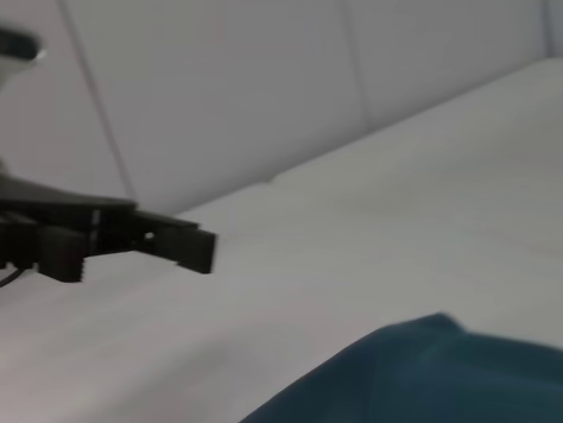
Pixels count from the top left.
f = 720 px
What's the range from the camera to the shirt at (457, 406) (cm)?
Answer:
41.4 cm
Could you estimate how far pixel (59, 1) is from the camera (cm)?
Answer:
84.0 cm
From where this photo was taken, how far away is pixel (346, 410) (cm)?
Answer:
43.9 cm
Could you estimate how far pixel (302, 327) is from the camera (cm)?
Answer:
56.8 cm
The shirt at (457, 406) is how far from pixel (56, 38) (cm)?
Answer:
64.4 cm
